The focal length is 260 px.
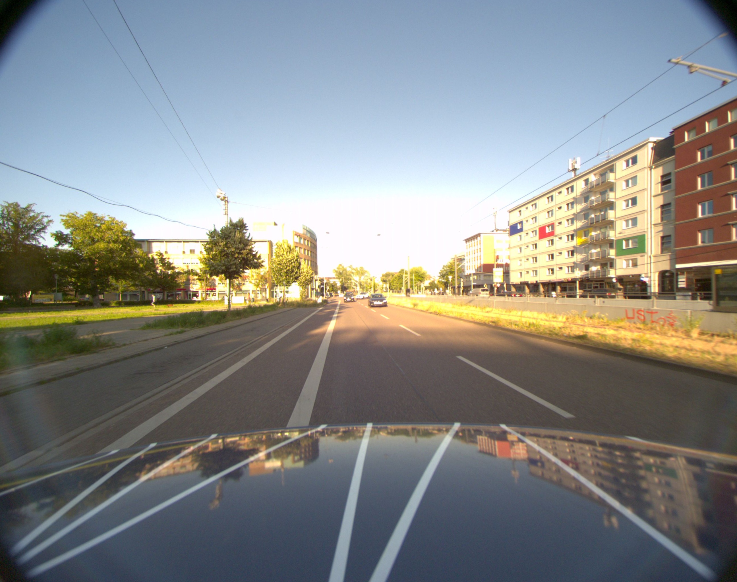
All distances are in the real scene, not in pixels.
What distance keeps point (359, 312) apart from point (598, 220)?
4203 cm

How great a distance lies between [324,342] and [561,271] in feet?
176

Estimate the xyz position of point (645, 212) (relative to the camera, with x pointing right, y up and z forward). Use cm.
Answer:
(3636, 1071, 3413)

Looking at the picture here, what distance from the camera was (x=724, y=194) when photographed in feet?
88.5

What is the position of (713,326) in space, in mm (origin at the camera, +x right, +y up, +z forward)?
(9686, -930, 7287)

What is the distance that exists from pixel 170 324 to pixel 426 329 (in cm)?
1128

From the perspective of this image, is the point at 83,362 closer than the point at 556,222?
Yes

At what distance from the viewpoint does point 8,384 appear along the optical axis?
4.71 metres

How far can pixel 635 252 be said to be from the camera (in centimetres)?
3537

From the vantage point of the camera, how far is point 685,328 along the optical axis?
7.25 m

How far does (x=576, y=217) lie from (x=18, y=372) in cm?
5966

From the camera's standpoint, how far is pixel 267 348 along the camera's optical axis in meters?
8.31

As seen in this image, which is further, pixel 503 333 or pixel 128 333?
pixel 128 333

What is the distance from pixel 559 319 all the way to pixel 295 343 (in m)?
11.8

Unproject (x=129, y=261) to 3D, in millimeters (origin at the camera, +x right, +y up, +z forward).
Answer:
(-38228, 5150, 41077)

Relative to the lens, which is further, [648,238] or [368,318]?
[648,238]

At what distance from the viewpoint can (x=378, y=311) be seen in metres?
21.4

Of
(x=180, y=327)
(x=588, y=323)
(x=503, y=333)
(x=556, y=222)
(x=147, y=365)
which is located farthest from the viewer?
(x=556, y=222)

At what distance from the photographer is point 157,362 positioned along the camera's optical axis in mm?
6513

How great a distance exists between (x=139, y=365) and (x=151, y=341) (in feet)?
10.3

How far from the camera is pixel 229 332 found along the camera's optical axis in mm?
11702

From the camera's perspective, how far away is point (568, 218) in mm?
45994

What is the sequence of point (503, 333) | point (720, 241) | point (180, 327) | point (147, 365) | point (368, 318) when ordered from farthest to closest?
1. point (720, 241)
2. point (368, 318)
3. point (180, 327)
4. point (503, 333)
5. point (147, 365)
